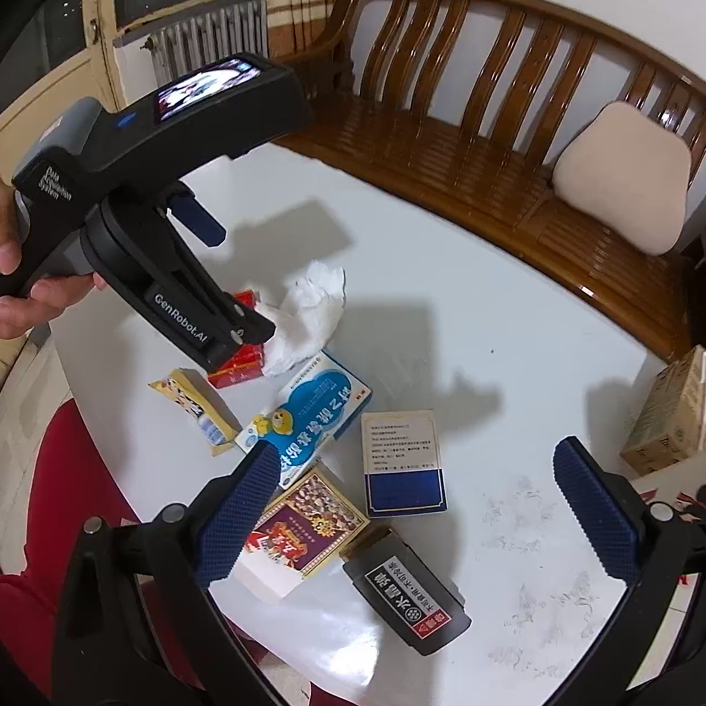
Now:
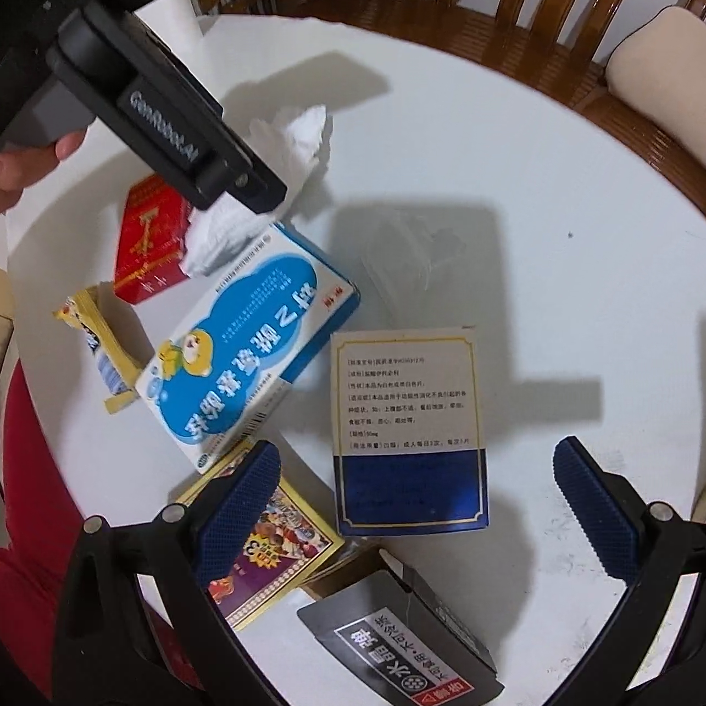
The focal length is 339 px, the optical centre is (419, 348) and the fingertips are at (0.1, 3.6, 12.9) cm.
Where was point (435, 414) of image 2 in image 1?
[415, 452]
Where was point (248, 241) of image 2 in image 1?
[306, 359]
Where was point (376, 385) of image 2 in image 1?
[385, 438]
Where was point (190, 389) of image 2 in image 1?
[279, 441]
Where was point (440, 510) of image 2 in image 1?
[420, 501]
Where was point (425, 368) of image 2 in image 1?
[409, 430]
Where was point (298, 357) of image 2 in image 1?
[343, 425]
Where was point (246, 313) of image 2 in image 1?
[312, 401]
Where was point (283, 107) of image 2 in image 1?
[312, 263]
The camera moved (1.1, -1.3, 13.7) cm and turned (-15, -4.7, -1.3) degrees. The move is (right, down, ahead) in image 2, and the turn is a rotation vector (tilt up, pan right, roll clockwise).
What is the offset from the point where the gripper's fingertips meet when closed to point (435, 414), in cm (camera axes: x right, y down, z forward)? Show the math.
In image 1: (415, 452)
Lens distortion: too large to triangulate
Depth ~ 13.0 cm
Right of the camera = (x - centre x) * depth / focal length = (435 - 419) * 13.0 / 339 = 0.6 cm
Down from the camera = (y - centre y) * depth / focal length = (414 - 348) * 13.0 / 339 = 2.5 cm
Offset = (right, down, depth) - fingertips = (0.6, 2.5, 13.0) - (0.1, 3.6, 12.9) = (0.5, -1.1, 0.1) cm
Is that point where the fingertips would close? maybe
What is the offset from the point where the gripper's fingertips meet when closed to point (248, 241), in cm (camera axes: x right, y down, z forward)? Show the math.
In image 1: (306, 359)
Lens distortion: too large to triangulate
Depth ~ 15.4 cm
Right of the camera ~ -8.9 cm
Down from the camera ~ -5.6 cm
Offset = (right, down, depth) - fingertips = (-8.9, -5.6, 15.4) - (0.1, 3.6, 12.9) = (-9.0, -9.2, 2.5) cm
Is that point where the fingertips would close? no
